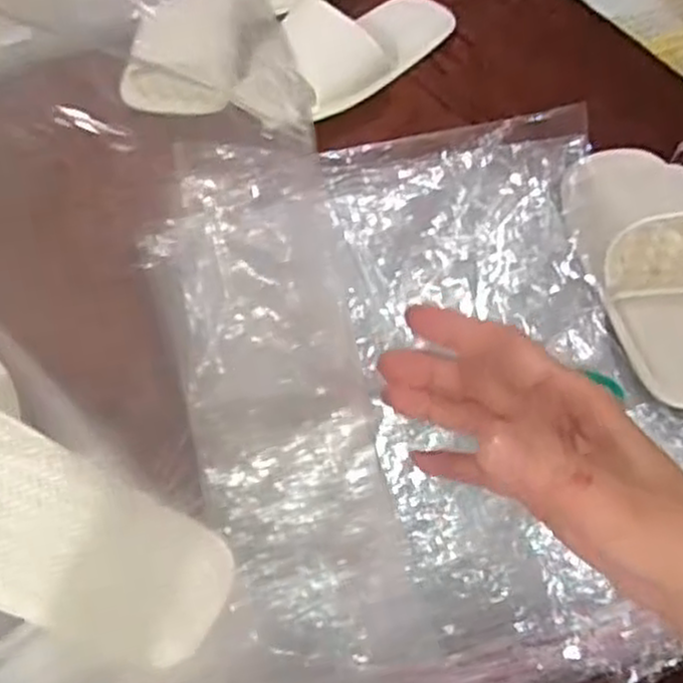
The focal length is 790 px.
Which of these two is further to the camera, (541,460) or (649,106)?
(649,106)

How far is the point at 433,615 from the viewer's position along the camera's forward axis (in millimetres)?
434

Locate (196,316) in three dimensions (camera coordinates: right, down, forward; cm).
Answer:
(-9.8, -1.6, 53.3)

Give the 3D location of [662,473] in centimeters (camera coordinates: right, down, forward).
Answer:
(11.5, 4.8, 28.7)

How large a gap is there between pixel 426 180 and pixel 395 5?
36.7cm

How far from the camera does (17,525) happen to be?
1.432ft

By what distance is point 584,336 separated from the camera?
0.566m

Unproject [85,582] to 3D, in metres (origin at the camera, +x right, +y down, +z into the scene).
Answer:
(-0.140, 0.132, 0.418)

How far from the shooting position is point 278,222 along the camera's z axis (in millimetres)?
550

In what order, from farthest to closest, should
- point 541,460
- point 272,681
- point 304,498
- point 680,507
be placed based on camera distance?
point 304,498, point 272,681, point 680,507, point 541,460

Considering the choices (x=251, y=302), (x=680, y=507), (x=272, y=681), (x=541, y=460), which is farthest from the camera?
(x=251, y=302)

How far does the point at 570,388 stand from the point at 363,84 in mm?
550

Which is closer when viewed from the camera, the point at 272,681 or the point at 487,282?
the point at 272,681

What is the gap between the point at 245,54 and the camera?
2.486 feet

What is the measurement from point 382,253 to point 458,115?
0.264 meters

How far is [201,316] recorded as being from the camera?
1.748 ft

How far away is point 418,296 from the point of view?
1.877ft

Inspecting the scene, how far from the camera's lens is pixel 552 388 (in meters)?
0.305

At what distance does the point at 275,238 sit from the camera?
0.551m

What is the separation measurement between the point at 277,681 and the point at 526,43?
2.229ft

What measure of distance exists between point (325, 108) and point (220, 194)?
24.9 centimetres

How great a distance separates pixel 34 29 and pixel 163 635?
2.199 feet

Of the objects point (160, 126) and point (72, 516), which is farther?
point (160, 126)
